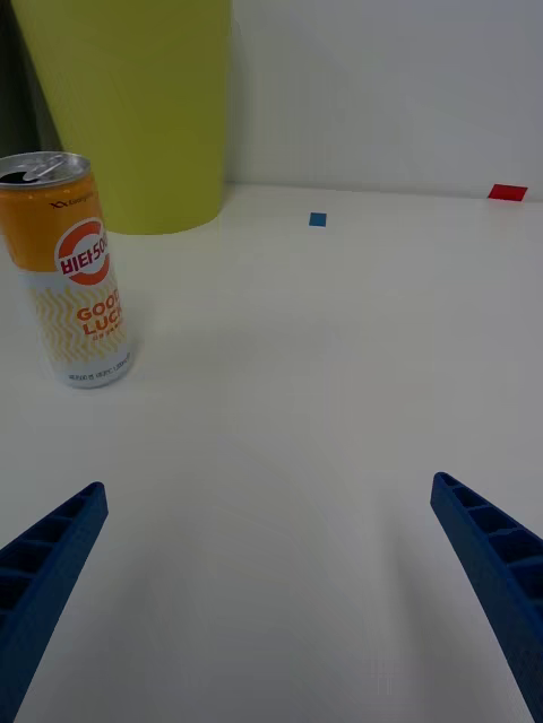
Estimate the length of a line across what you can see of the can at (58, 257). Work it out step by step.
Real size: about 13.7 cm
Edge pixels: (36, 153), (87, 388)
Size in pixels = sqrt((87 - 36)^2 + (388 - 153)^2) = 240 px
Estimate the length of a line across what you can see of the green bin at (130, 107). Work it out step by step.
Real size: about 16.2 cm
Edge pixels: (52, 116), (224, 116)
Size in pixels = 224 - 52 = 172 px
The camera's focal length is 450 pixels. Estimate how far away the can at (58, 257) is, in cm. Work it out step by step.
Depth = focal length * real size / size in pixels = 450 * 13.7 / 240 = 25.7 cm
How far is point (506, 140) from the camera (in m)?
0.536
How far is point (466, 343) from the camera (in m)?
0.335
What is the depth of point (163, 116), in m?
0.394
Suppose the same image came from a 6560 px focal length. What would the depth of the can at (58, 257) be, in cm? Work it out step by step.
Depth = focal length * real size / size in pixels = 6560 * 13.7 / 240 = 374.5 cm
